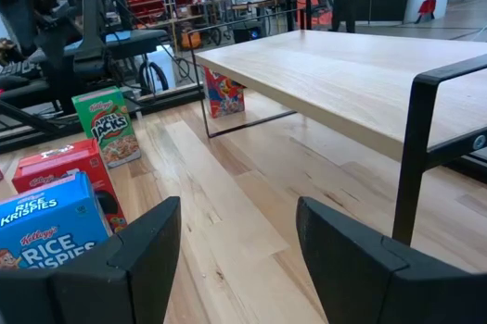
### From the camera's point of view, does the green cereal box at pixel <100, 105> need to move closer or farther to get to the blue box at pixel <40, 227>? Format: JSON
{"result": "closer"}

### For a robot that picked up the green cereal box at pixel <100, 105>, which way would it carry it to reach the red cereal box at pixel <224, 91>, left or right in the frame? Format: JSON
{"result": "right"}

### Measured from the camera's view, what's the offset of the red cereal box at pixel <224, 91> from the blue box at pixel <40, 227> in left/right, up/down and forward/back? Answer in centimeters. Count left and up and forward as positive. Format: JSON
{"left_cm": -14.2, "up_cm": 18.8, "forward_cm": 41.1}

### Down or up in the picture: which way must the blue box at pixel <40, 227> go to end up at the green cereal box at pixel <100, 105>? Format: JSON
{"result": "up"}

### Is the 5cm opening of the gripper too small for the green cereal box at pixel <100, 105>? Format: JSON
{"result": true}

